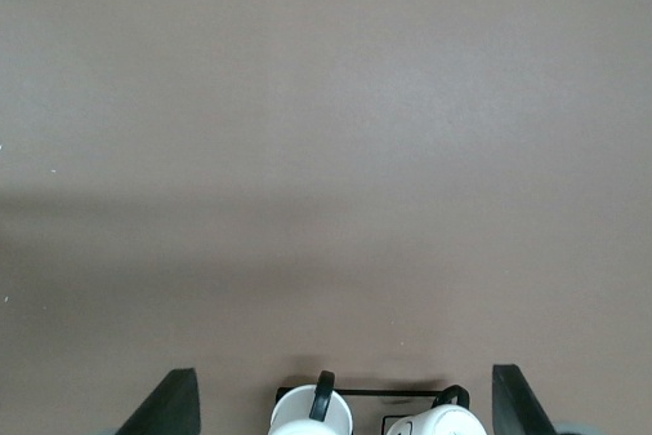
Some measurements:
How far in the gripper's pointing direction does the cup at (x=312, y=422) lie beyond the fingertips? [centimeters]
29.7 centimeters
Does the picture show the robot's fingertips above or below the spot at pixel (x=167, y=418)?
above
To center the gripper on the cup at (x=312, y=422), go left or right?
left
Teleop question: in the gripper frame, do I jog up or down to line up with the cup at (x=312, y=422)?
down
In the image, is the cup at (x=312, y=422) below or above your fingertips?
below
